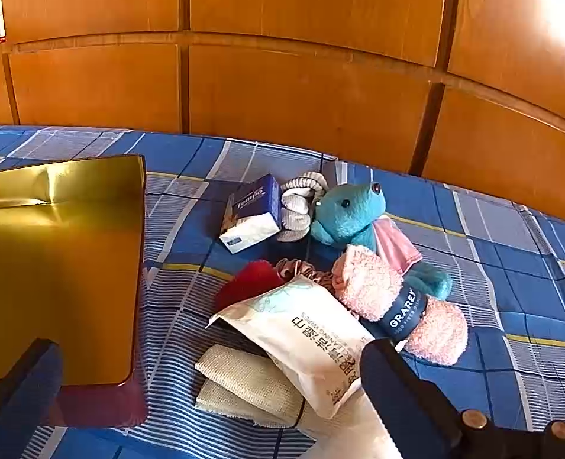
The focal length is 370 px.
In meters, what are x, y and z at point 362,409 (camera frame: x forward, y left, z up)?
(0.168, -0.044, -0.090)

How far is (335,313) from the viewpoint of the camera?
23.5cm

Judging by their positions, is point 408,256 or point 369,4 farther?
point 369,4

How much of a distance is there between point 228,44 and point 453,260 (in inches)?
16.42

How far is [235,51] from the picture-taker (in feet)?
1.598

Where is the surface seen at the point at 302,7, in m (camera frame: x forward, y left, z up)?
(0.439, -0.041, 0.306)

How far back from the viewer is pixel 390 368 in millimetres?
94

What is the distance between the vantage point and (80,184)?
358mm

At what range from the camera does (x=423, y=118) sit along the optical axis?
1.680ft

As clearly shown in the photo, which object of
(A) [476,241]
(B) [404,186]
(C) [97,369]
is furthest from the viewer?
(B) [404,186]

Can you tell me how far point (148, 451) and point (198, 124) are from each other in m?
0.494

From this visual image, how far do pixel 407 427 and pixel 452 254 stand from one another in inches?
13.54

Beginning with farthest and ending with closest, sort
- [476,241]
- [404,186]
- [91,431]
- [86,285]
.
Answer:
1. [404,186]
2. [476,241]
3. [86,285]
4. [91,431]

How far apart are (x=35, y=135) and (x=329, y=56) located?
0.506 metres

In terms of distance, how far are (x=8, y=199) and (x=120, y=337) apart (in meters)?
0.252

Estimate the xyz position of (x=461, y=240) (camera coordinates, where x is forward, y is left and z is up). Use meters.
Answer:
(0.413, -0.224, -0.013)

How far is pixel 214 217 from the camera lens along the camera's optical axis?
366mm

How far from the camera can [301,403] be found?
0.190m

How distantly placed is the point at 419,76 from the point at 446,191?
16.9 cm

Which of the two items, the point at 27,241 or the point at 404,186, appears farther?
the point at 404,186

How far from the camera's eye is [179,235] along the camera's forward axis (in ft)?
1.104

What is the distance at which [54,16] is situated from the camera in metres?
0.454

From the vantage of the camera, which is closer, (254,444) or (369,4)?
(254,444)
